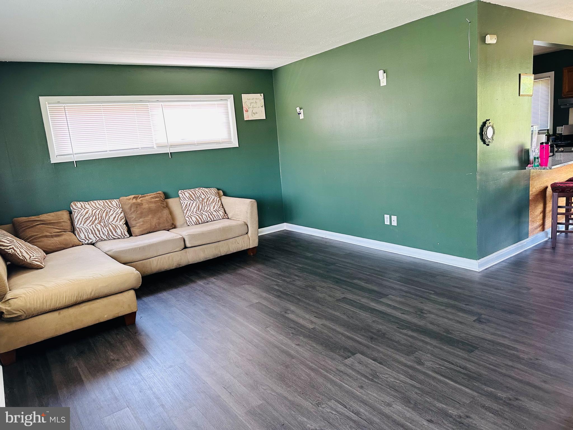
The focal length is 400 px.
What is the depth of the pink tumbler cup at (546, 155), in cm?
415.0
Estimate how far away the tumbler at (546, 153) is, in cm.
415.0
